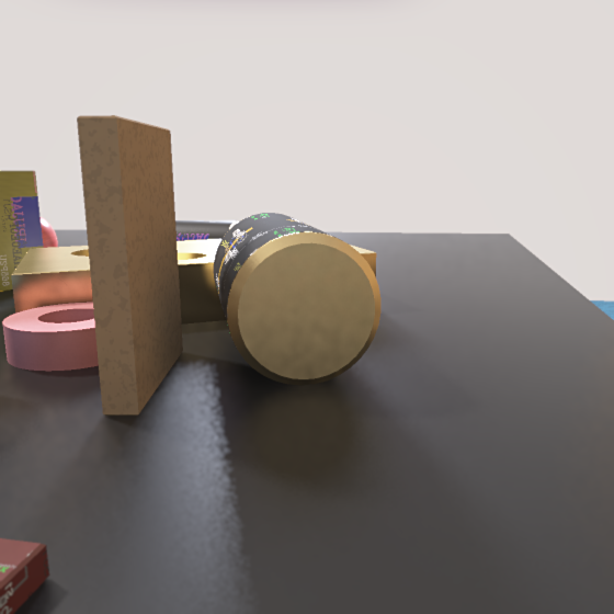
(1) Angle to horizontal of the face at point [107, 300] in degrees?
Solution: 90
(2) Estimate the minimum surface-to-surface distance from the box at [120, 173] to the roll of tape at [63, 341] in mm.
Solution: 11
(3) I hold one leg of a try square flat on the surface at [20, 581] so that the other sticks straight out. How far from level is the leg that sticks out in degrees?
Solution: 0
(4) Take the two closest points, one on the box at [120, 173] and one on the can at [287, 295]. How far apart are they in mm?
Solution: 19
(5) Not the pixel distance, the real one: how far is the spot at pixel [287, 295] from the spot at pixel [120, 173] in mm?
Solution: 80
